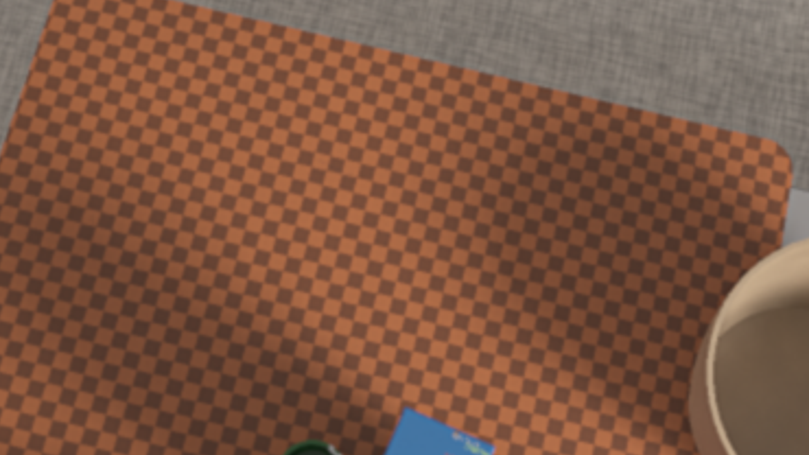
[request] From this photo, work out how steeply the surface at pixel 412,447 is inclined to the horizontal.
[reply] 0°
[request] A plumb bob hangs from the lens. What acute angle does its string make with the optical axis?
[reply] 15°
